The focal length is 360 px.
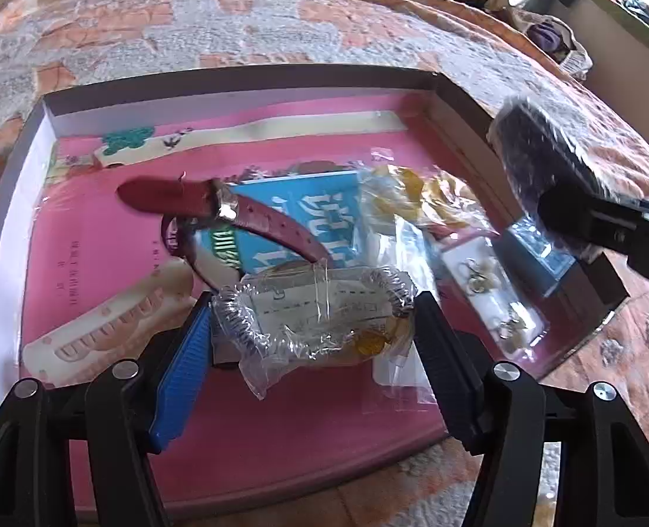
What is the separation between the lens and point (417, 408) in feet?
0.462

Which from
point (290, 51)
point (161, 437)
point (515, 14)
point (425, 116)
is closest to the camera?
point (161, 437)

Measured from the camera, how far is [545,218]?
12.4 cm

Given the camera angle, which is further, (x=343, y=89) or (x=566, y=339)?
(x=343, y=89)

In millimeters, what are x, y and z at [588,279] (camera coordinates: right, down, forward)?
(154, 15, 172)

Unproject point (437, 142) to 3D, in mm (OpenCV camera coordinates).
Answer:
(87, -90, 255)

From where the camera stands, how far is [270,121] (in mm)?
229

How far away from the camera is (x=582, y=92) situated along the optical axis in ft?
1.394

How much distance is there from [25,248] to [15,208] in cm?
2.1

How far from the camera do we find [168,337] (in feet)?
0.296

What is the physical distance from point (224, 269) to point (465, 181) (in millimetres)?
157

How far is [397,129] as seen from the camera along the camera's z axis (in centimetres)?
25.4

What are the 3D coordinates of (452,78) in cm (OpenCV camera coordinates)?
(14.3, -19.8, 34.1)

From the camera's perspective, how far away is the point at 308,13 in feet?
1.298

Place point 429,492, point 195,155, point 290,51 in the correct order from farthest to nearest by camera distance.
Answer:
point 290,51 → point 195,155 → point 429,492

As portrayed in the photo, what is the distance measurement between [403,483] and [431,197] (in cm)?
14.6

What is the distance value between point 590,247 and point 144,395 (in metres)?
0.155

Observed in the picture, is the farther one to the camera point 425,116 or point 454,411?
point 425,116

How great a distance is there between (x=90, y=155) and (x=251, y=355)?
174 mm

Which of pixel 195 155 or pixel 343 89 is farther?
pixel 343 89

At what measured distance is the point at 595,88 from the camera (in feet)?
3.913

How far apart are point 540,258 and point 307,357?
135mm

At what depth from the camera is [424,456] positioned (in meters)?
0.133
